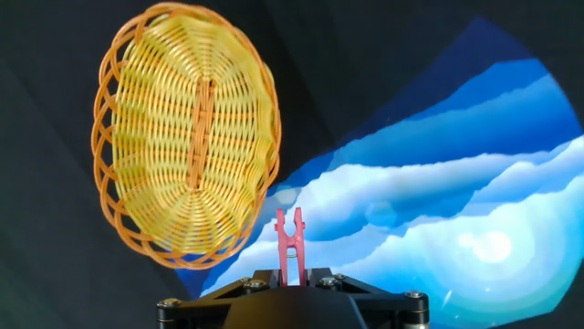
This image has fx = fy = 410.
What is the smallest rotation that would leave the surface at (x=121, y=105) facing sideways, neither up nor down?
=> 39°
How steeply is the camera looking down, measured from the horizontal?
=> 67°
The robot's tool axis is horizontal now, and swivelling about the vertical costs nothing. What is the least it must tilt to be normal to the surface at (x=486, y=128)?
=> 90°
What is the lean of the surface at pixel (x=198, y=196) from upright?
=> 84°
